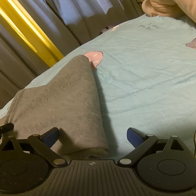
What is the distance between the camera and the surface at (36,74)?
103.8 centimetres.

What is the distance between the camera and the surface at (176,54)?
19.2 centimetres.

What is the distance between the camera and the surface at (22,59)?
89.9 centimetres.

